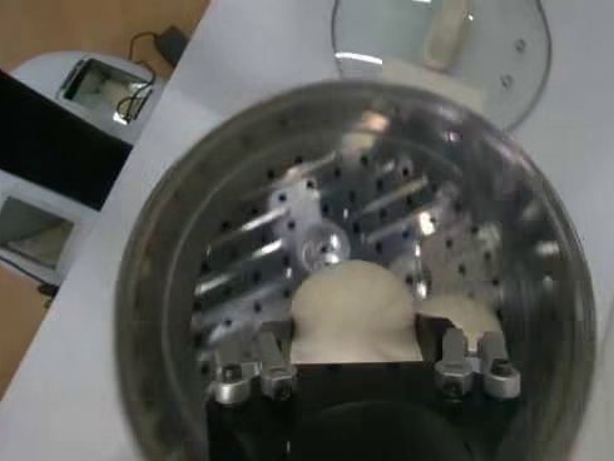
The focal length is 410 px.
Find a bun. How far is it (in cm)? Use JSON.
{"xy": [345, 310], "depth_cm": 23.2}
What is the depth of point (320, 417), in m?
0.137
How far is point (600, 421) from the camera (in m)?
0.459
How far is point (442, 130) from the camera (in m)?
0.301
